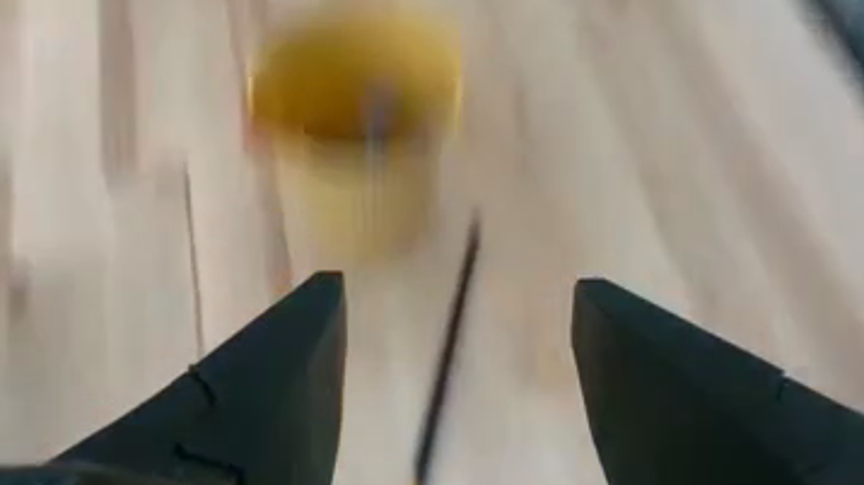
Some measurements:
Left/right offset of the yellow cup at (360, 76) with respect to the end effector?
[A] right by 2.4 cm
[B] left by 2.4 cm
B
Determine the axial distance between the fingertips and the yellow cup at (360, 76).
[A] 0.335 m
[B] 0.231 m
B
